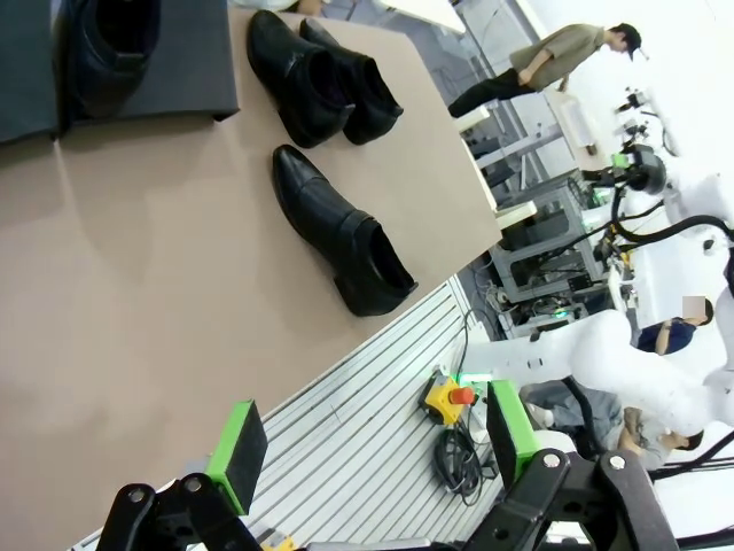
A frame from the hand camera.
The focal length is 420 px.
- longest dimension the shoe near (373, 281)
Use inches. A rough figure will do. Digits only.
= 11
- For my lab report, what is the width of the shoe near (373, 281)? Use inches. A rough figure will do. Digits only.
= 3
